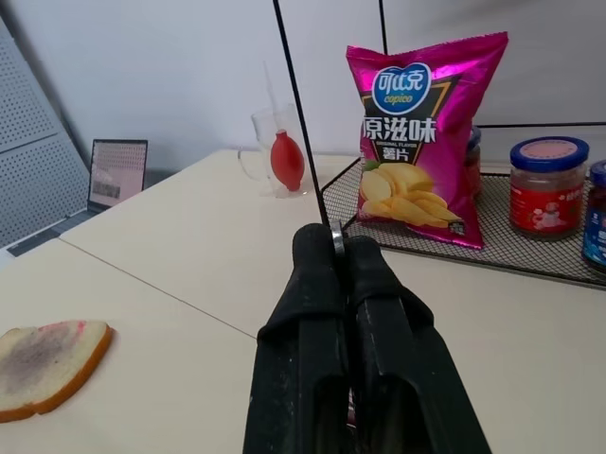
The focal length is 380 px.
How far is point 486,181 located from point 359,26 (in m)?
0.285

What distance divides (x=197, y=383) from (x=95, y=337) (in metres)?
0.131

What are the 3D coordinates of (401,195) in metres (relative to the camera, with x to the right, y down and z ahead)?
(0.099, -0.030, 0.359)

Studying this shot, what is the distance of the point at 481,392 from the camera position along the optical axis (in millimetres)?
239

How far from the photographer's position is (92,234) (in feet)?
2.035

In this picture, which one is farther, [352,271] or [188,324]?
[188,324]

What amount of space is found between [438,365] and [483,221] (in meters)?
0.379

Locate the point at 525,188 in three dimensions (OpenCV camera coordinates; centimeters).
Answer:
(20.3, -3.4, 33.1)

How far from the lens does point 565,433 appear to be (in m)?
0.208

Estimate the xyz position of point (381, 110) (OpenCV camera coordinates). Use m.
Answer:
(0.076, -0.108, 0.343)

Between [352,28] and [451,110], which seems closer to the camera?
[451,110]

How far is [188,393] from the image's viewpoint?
0.289m

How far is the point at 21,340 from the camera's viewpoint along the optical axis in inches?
14.89

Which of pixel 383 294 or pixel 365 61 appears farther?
pixel 365 61

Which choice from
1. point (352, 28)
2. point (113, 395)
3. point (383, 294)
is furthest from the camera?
point (352, 28)

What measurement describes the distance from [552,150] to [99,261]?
0.554 metres

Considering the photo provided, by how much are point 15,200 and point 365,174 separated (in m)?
1.396

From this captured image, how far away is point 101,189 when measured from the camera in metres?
1.129

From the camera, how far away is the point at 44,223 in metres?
1.363

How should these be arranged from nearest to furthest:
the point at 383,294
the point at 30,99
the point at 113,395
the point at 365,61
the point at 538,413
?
the point at 383,294
the point at 538,413
the point at 113,395
the point at 365,61
the point at 30,99

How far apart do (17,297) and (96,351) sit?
9.29 inches

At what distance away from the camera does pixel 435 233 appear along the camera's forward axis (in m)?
0.373

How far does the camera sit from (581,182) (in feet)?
1.044
